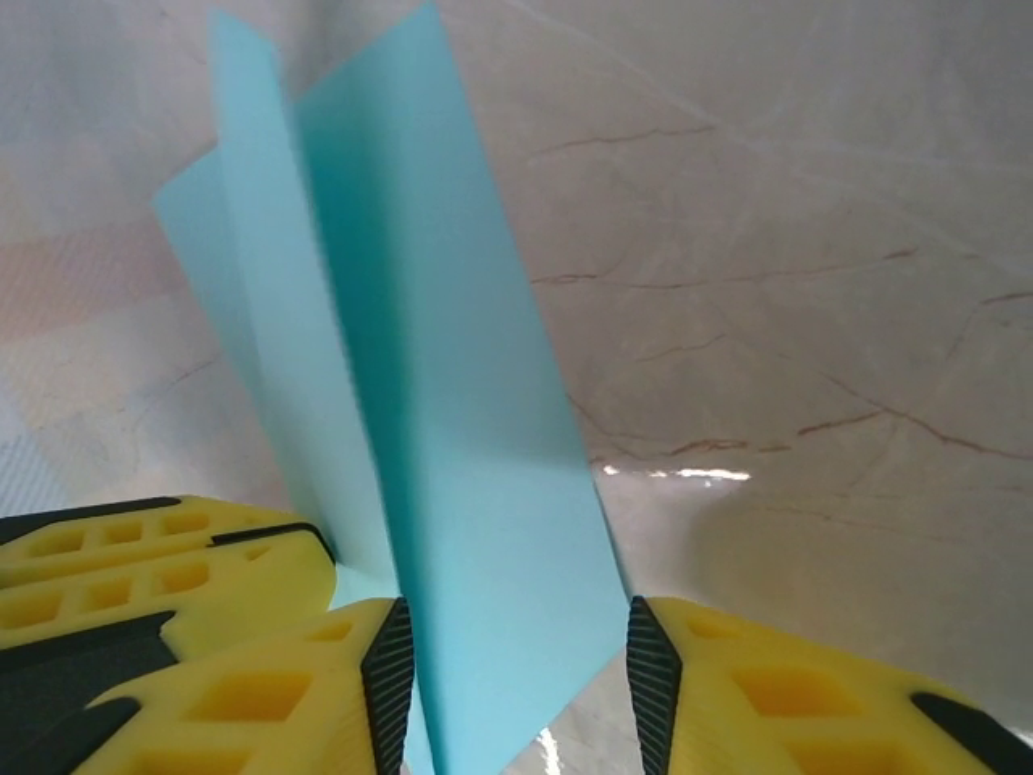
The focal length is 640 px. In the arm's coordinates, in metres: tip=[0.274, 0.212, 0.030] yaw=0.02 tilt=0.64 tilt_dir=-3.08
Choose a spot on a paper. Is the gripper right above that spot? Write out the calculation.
Paper: pixel (496, 525)
Where the gripper would land: (591, 550)
Gap right in the picture ≈ -0.020 m
Gap up in the picture ≈ -0.004 m
Picture right, in the arm's axes = (cos(yaw), sin(yaw)) = (cos(0.02), sin(0.02)) = (1.000, 0.020)
Picture up, in the arm's axes = (-sin(yaw), cos(yaw)) = (-0.020, 1.000)
Move = gap right × picture right + gap up × picture up = -0.020 × (1.000, 0.020) + (-0.004) × (-0.020, 1.000) = (-0.020, -0.004) m
Goal = tip + move = (0.274, 0.212) + (-0.020, -0.004) = (0.254, 0.208) m
Length of the move = √((-0.020)² + (-0.004)²) = 0.02040 m
Lined up (within 0.02 m)? 0.02040 ≥ 0.02, so no
